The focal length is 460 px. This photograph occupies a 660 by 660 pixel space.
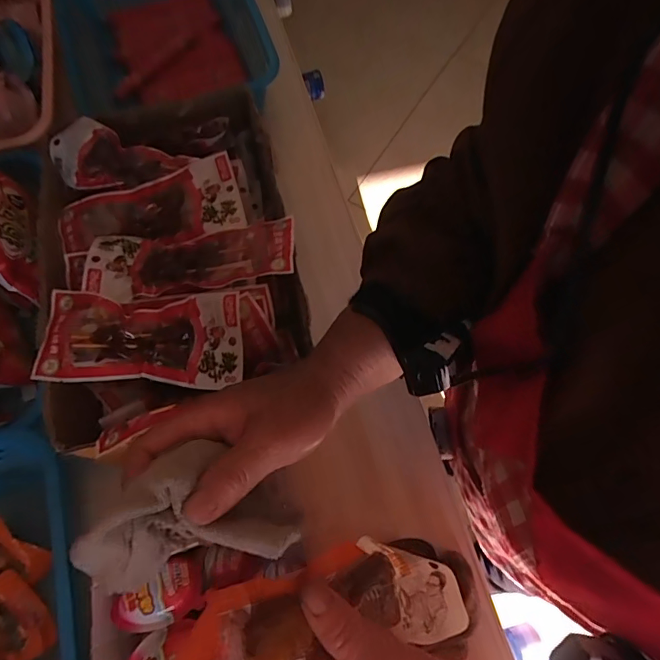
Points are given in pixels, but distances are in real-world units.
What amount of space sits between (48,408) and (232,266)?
0.669 ft

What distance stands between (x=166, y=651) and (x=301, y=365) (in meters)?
0.247

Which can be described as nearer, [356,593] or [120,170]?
[356,593]

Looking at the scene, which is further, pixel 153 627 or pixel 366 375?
pixel 153 627

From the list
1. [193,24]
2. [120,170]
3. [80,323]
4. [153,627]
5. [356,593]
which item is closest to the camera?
[356,593]

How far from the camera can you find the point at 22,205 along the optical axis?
1.583 feet

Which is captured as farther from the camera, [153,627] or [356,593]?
[153,627]

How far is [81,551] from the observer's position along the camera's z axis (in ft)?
0.735

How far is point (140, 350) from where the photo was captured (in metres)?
0.401

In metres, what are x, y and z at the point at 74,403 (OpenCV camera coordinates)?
(-0.251, 0.072, 0.451)

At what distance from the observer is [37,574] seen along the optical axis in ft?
1.400

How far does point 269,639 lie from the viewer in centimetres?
25.0

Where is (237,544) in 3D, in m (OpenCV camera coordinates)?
(-0.048, 0.112, 0.240)

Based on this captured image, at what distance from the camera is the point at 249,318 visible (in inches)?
16.27

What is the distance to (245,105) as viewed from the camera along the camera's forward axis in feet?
1.835

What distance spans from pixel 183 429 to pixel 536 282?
0.689ft

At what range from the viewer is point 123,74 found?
0.626 metres

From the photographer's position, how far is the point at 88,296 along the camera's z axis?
0.414 m

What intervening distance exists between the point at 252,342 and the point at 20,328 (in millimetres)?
295

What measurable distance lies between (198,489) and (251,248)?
257 millimetres

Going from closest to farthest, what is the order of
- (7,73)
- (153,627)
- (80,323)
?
(153,627), (80,323), (7,73)

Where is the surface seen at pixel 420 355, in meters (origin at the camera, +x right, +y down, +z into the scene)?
(0.058, 0.016, 0.298)

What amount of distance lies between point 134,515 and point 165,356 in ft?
0.647
